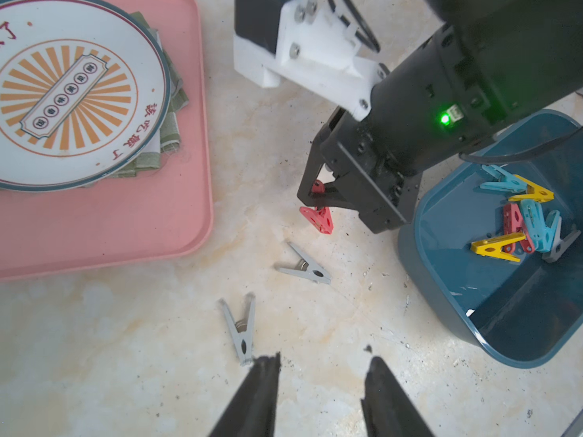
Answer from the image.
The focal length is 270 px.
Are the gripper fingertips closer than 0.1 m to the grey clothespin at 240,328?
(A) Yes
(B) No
B
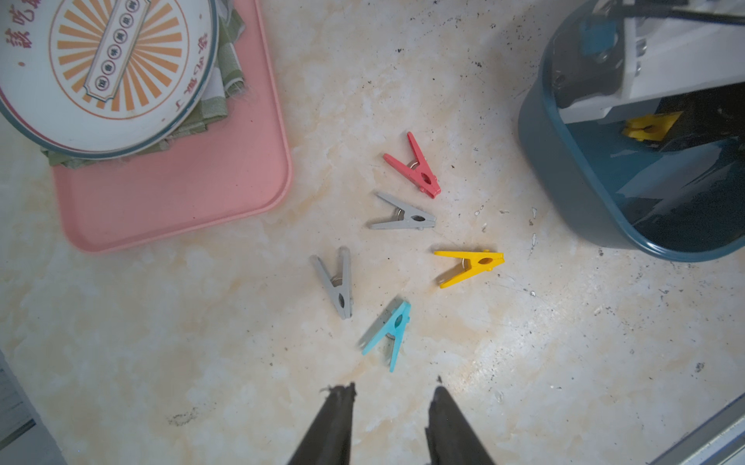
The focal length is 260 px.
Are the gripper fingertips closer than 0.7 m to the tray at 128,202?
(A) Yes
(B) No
A
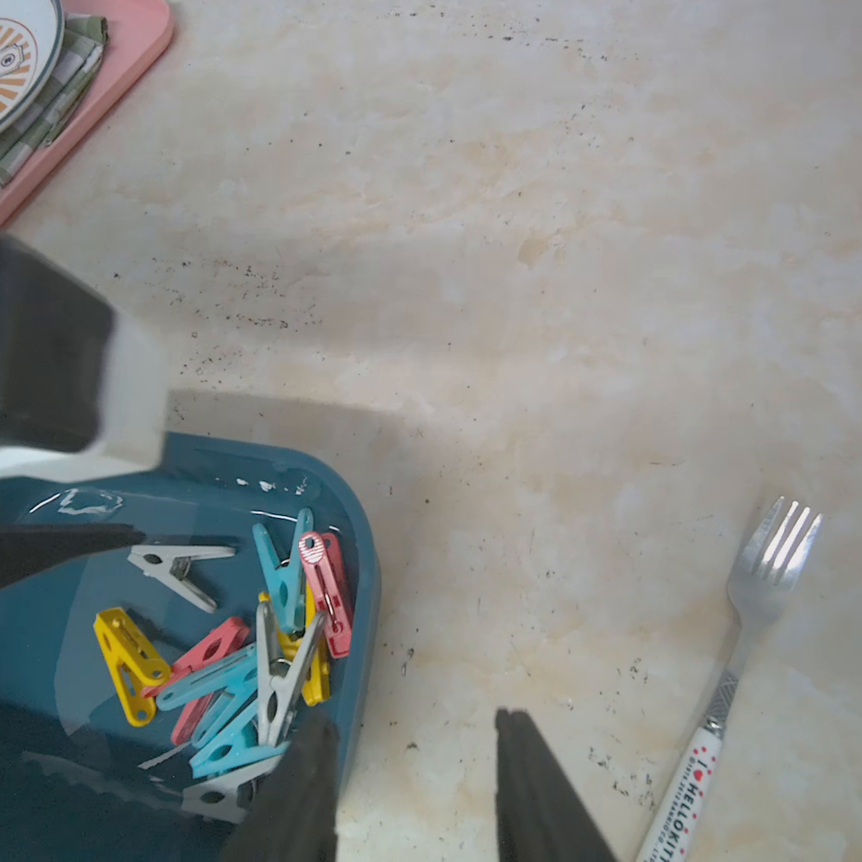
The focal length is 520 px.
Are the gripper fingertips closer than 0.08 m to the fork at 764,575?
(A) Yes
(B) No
B
